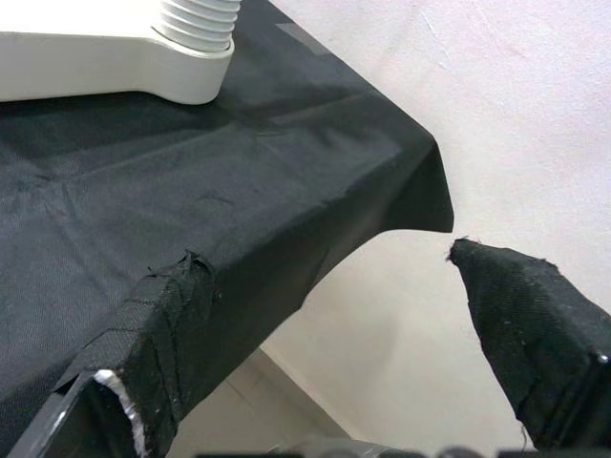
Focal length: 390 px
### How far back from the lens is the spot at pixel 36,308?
0.140 meters.

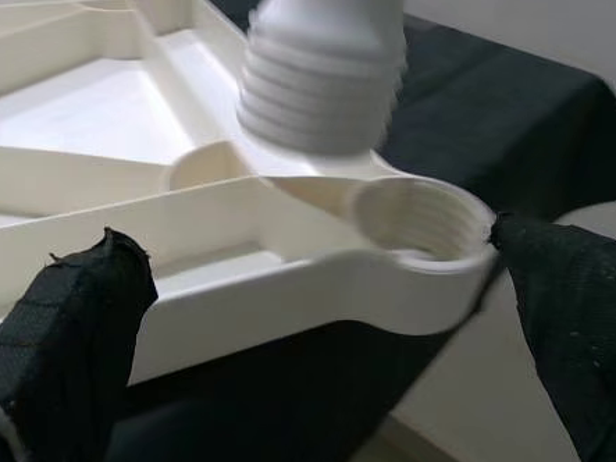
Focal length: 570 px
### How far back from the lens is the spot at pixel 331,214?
0.189 meters.

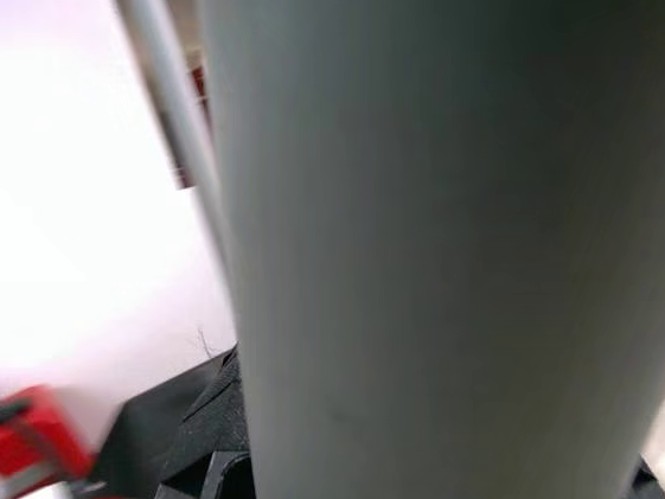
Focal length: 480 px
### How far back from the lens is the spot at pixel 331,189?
0.043 meters.

